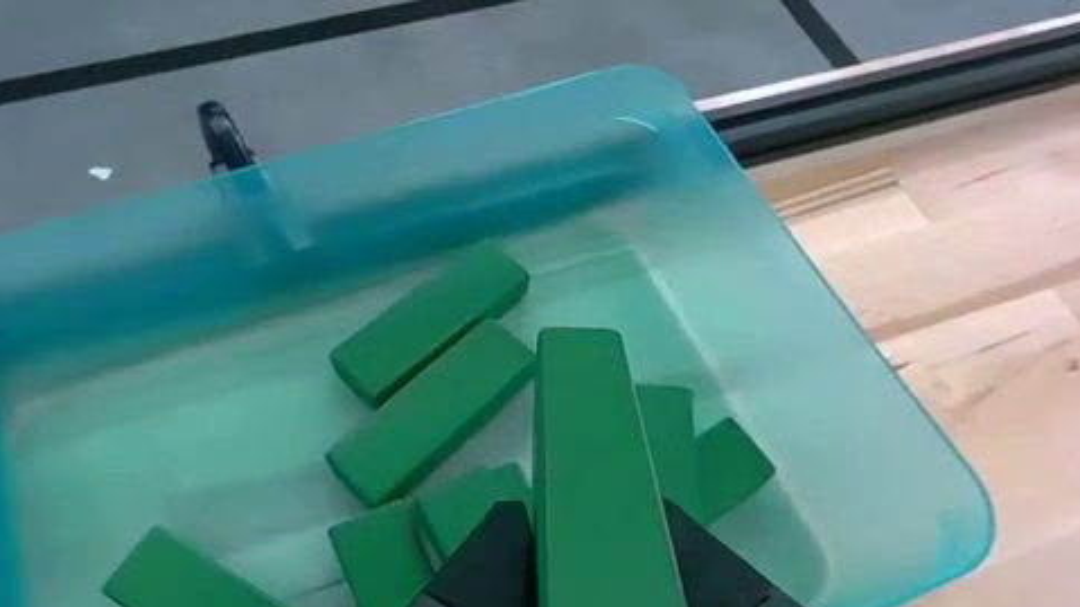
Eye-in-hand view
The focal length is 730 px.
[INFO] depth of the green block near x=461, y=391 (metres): 0.240
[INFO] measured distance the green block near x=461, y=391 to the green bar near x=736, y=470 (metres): 0.092
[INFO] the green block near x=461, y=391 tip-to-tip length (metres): 0.074
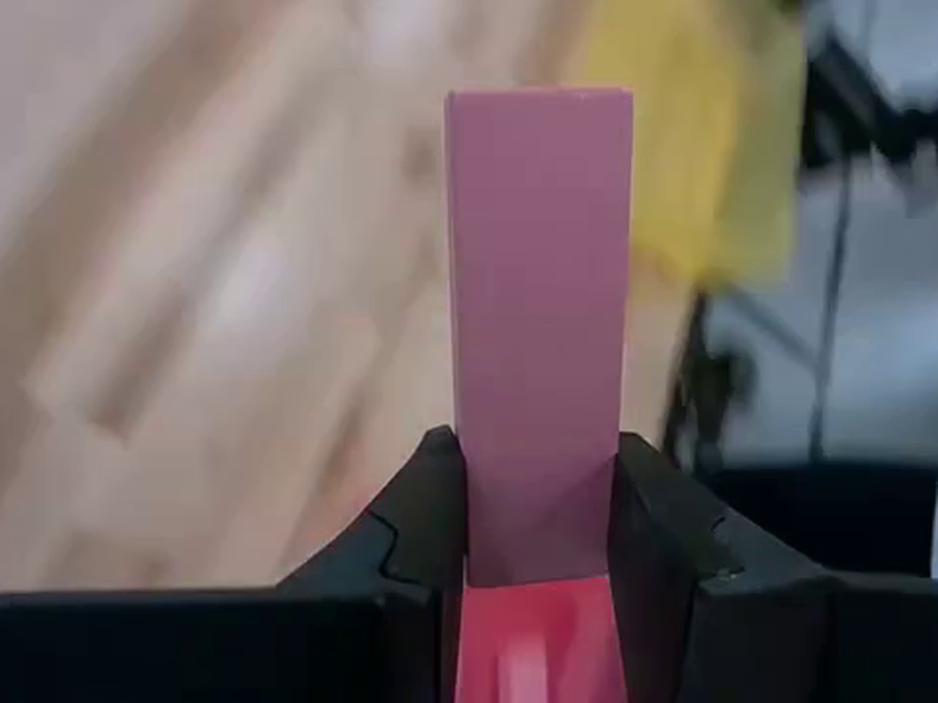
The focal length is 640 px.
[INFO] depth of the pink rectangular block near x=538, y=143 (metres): 0.084
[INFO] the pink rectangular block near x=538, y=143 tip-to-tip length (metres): 0.073
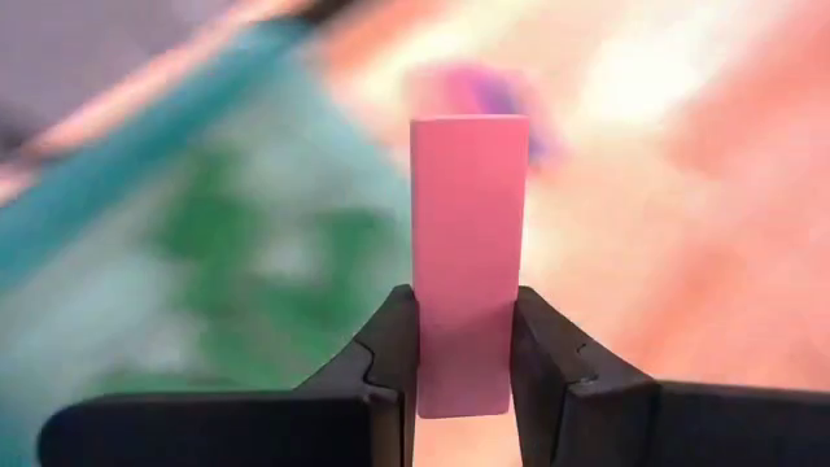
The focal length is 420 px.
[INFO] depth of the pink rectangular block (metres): 0.085
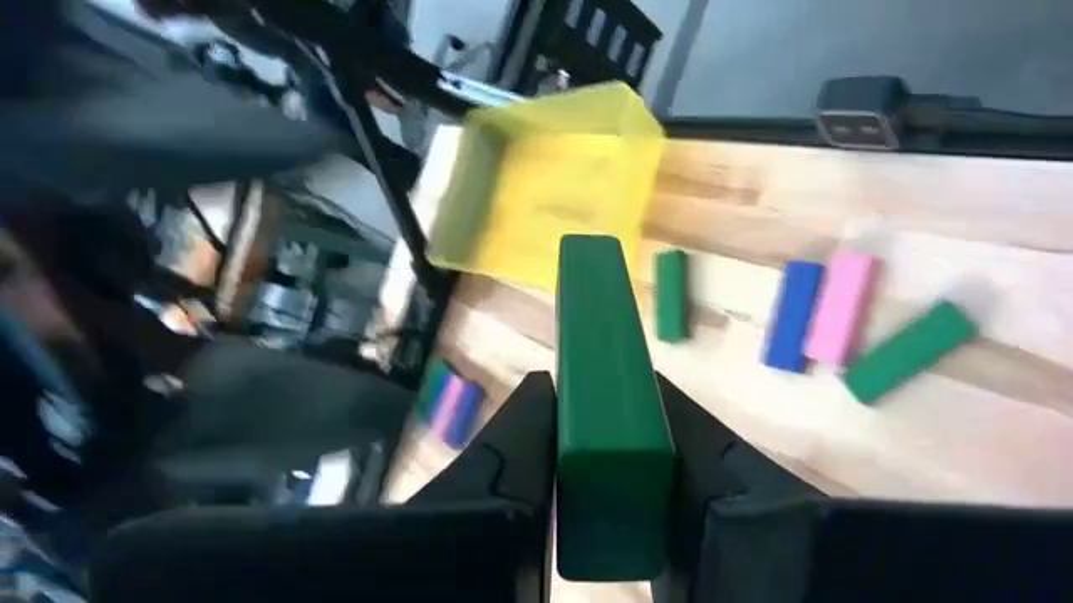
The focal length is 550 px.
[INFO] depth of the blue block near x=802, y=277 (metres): 0.374
